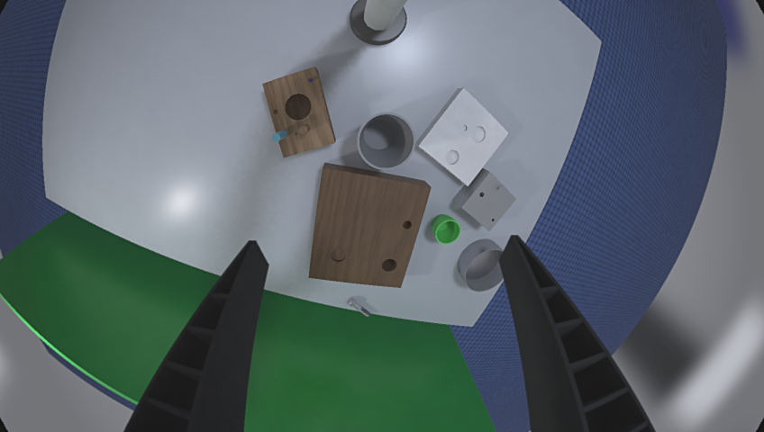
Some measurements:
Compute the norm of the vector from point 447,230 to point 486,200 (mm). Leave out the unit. 99
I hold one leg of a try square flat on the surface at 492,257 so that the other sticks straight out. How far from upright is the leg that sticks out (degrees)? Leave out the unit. 0
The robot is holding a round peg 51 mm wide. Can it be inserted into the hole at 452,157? No.
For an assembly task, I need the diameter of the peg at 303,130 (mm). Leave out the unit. 11
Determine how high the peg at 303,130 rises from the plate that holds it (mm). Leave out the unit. 35
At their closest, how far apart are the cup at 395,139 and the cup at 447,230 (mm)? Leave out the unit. 147
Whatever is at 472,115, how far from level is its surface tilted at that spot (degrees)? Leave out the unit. 0
